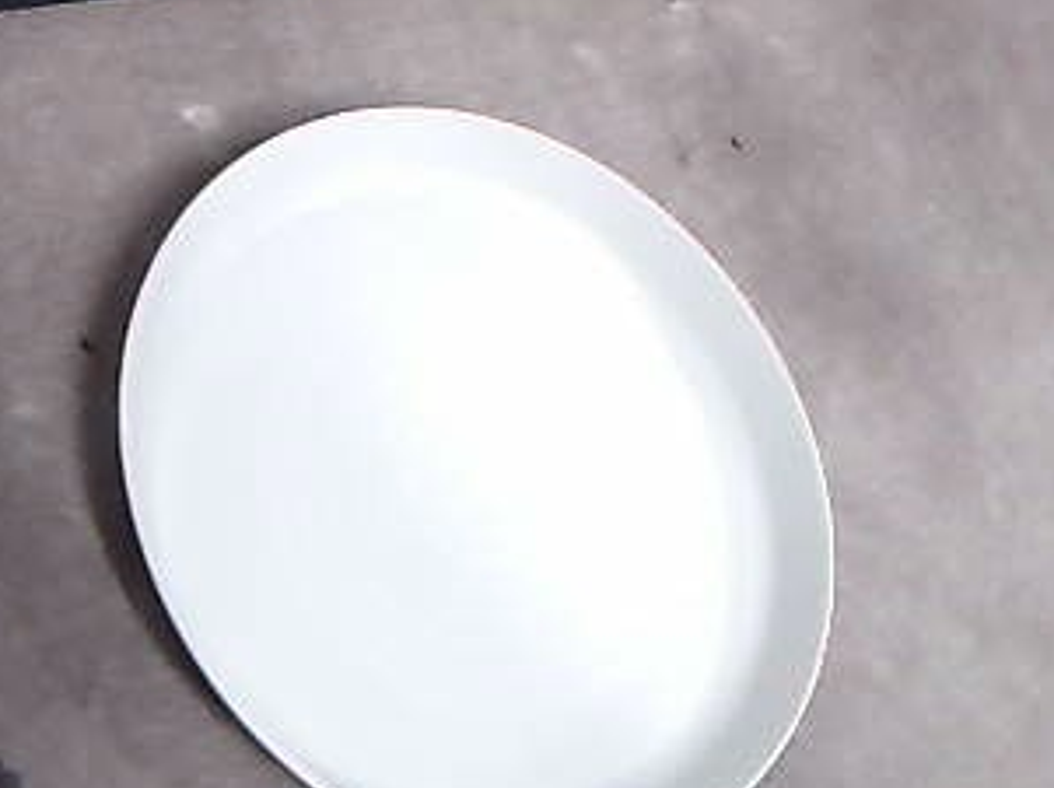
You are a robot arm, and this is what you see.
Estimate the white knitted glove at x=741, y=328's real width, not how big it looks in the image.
White knitted glove not visible.
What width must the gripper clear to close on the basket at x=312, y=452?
Not in frame.
